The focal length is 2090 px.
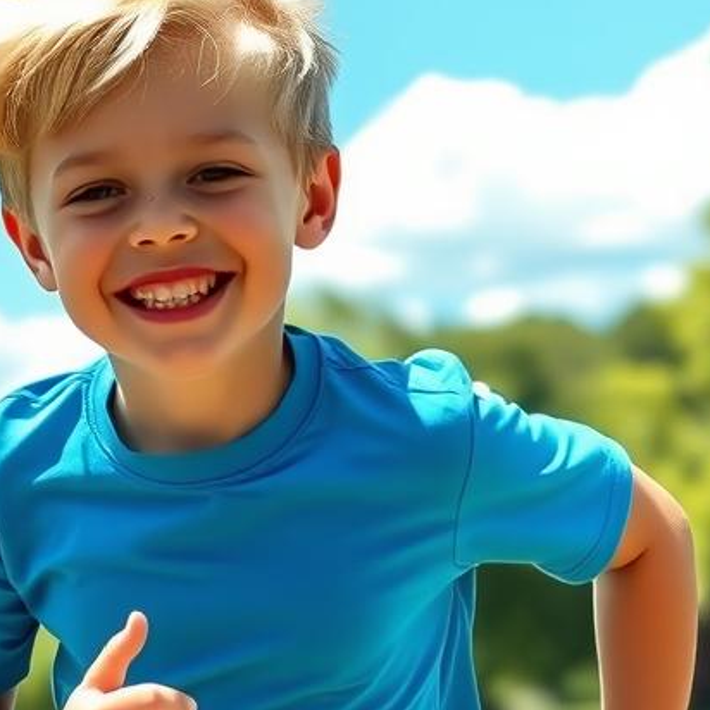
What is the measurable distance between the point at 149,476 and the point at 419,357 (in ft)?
1.52

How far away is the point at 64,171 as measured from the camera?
275cm

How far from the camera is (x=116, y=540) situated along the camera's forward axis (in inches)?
107

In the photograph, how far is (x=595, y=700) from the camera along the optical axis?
57.1 metres

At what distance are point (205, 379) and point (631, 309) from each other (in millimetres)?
56907

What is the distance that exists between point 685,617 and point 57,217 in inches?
40.2

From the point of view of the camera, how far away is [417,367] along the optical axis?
2961mm

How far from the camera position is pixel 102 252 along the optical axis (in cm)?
269

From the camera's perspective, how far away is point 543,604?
44262 mm

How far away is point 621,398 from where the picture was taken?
45781 millimetres

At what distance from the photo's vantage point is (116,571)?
2725 mm

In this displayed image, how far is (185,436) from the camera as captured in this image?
282 cm

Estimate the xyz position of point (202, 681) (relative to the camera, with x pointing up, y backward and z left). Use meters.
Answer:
(-0.42, -2.68, 0.20)

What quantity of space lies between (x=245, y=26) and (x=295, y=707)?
3.00ft

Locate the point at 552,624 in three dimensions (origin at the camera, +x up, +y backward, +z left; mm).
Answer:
(-5670, -43984, -4153)

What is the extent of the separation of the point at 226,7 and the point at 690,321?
38.8 meters

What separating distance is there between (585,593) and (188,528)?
4191cm

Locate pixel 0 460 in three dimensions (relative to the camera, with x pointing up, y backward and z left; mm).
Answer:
(-145, -2859, 488)
